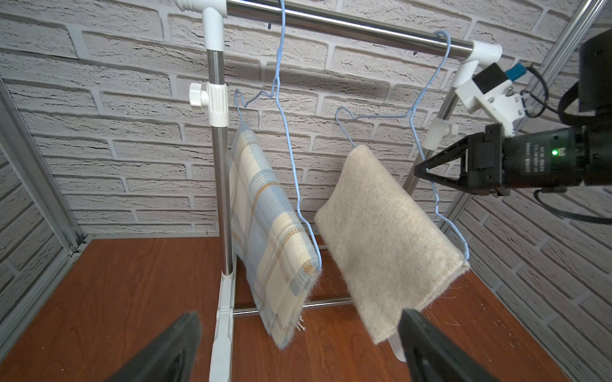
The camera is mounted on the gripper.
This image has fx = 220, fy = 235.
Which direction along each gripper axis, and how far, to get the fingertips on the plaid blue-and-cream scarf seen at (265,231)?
Left 5.6cm, down 10.9cm and forward 21.6cm
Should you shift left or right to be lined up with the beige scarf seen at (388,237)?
Right
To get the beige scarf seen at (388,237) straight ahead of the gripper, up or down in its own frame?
Down
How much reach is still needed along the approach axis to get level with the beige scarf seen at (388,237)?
22.4cm
